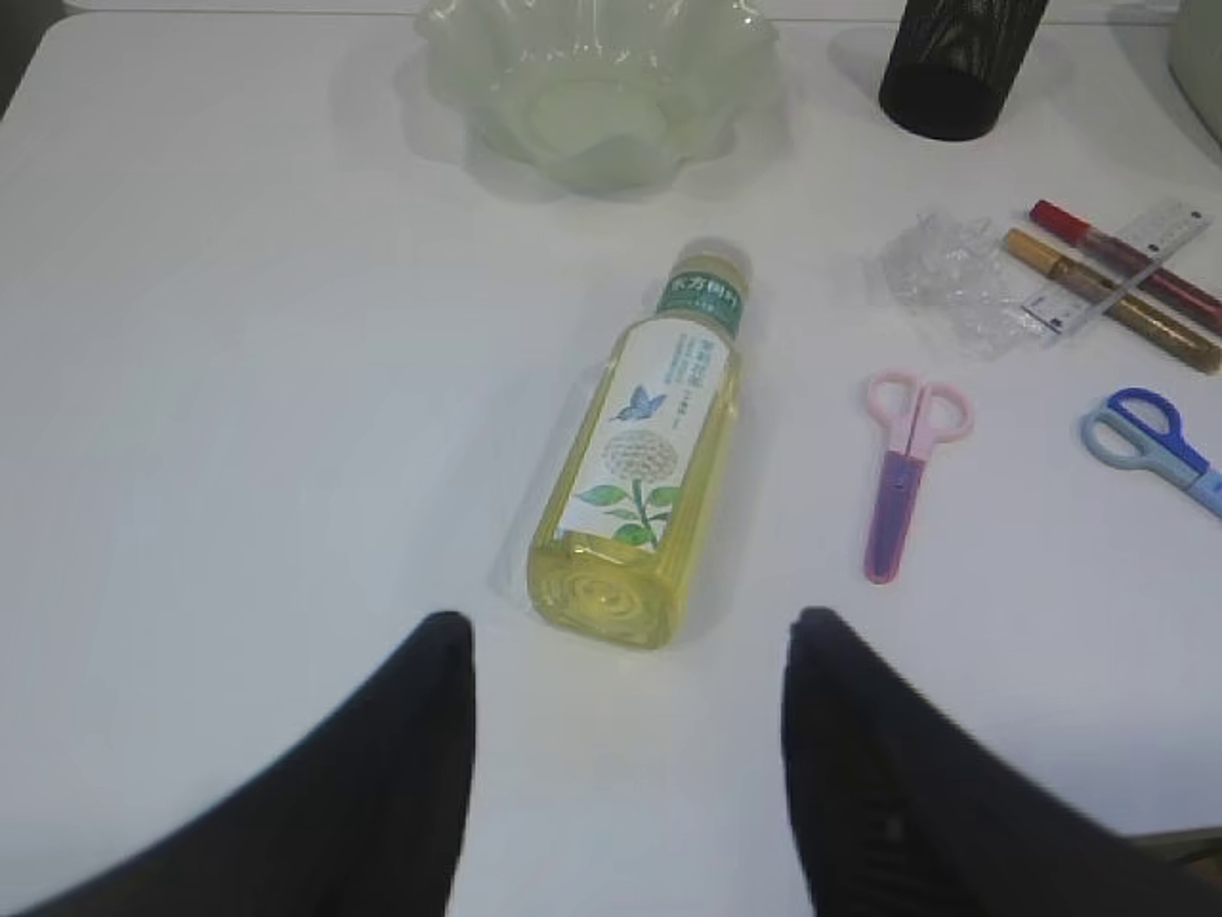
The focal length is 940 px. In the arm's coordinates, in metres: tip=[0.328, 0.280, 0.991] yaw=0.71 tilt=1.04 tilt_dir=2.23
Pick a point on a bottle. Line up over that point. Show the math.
Bottle: at (617, 539)
Going straight down, the gripper lands: below the picture
Error right in the picture ≈ 0.015 m
Error up in the picture ≈ 0.126 m
Picture right, in the arm's axes = (cos(yaw), sin(yaw)) = (cos(0.71), sin(0.71)) = (0.758, 0.652)
Picture up, in the arm's axes = (-sin(yaw), cos(yaw)) = (-0.652, 0.758)
Move = error right × picture right + error up × picture up = 0.015 × (0.758, 0.652) + 0.126 × (-0.652, 0.758) = (-0.071, 0.105) m
Goal = tip + move = (0.328, 0.280) + (-0.071, 0.105) = (0.257, 0.385) m
Distance to move = √((-0.071)² + 0.105²) = 0.127 m
Lined up before the move (within 0.02 m)? 0.127 ≥ 0.02, so no
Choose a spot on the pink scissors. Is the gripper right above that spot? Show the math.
Pink scissors: at (913, 434)
Going straight down, the gripper lands: below the picture
Error right in the picture ≈ 0.161 m
Error up in the picture ≈ 0.228 m
Picture right, in the arm's axes = (cos(yaw), sin(yaw)) = (cos(0.71), sin(0.71)) = (0.758, 0.652)
Picture up, in the arm's axes = (-sin(yaw), cos(yaw)) = (-0.652, 0.758)
Move = error right × picture right + error up × picture up = 0.161 × (0.758, 0.652) + 0.228 × (-0.652, 0.758) = (-0.027, 0.278) m
Goal = tip + move = (0.328, 0.280) + (-0.027, 0.278) = (0.301, 0.558) m
Distance to move = √((-0.027)² + 0.278²) = 0.279 m
Lined up (within 0.02 m)? 0.279 ≥ 0.02, so no
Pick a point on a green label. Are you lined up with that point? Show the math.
Green label: at (697, 291)
Going straight down, the gripper lands: below the picture
Error right in the picture ≈ 0.052 m
Error up in the picture ≈ 0.269 m
Picture right, in the arm's axes = (cos(yaw), sin(yaw)) = (cos(0.71), sin(0.71)) = (0.758, 0.652)
Picture up, in the arm's axes = (-sin(yaw), cos(yaw)) = (-0.652, 0.758)
Move = error right × picture right + error up × picture up = 0.052 × (0.758, 0.652) + 0.269 × (-0.652, 0.758) = (-0.136, 0.238) m
Goal = tip + move = (0.328, 0.280) + (-0.136, 0.238) = (0.192, 0.518) m
Distance to move = √((-0.136)² + 0.238²) = 0.274 m
Lined up (within 0.02 m)? 0.274 ≥ 0.02, so no
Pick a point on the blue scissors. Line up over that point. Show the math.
Blue scissors: at (1165, 453)
Going straight down, the gripper lands: below the picture
Error right in the picture ≈ 0.280 m
Error up in the picture ≈ 0.222 m
Picture right, in the arm's axes = (cos(yaw), sin(yaw)) = (cos(0.71), sin(0.71)) = (0.758, 0.652)
Picture up, in the arm's axes = (-sin(yaw), cos(yaw)) = (-0.652, 0.758)
Move = error right × picture right + error up × picture up = 0.280 × (0.758, 0.652) + 0.222 × (-0.652, 0.758) = (0.067, 0.351) m
Goal = tip + move = (0.328, 0.280) + (0.067, 0.351) = (0.395, 0.631) m
Distance to move = √(0.067² + 0.351²) = 0.357 m
Lined up before the move (within 0.02 m)? 0.357 ≥ 0.02, so no
